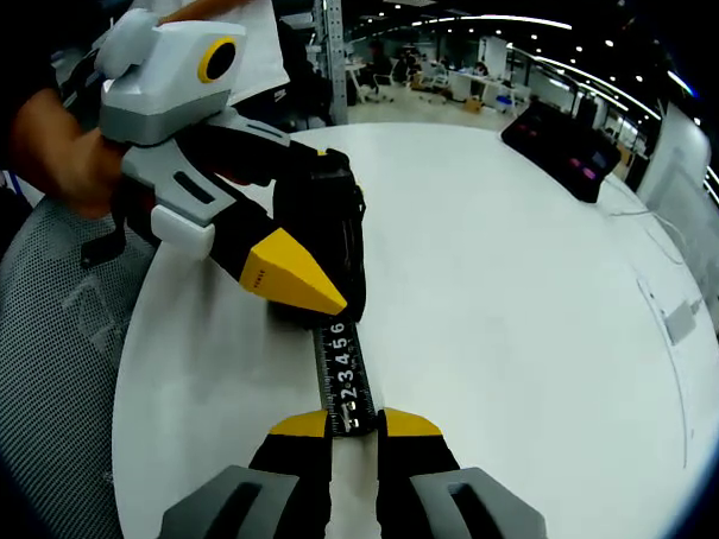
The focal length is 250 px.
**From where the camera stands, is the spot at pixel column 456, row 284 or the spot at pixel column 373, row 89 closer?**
spot at pixel column 456, row 284

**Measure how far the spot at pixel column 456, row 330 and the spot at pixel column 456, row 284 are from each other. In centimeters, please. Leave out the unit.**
4

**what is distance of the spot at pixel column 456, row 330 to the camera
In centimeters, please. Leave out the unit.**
16

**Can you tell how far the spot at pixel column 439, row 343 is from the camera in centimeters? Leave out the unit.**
15

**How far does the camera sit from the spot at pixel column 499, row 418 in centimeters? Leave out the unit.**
11

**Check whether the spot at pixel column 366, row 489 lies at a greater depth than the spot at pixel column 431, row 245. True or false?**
False

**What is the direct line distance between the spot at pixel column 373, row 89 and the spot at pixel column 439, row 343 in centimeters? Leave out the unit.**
454

